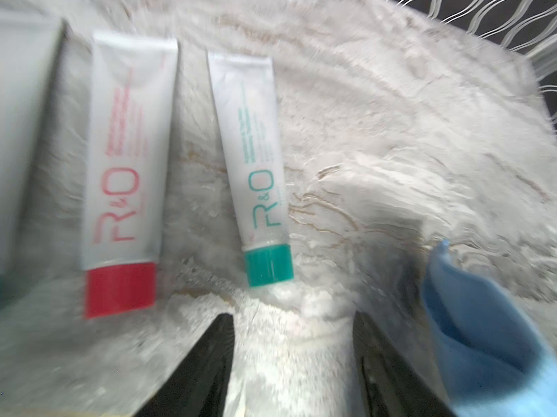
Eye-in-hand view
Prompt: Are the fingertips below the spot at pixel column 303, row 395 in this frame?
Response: No.

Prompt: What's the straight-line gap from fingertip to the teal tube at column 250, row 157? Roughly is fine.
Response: Approximately 10 centimetres.

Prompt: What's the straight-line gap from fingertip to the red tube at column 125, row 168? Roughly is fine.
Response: Approximately 11 centimetres.

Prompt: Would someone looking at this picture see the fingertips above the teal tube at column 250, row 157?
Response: No.

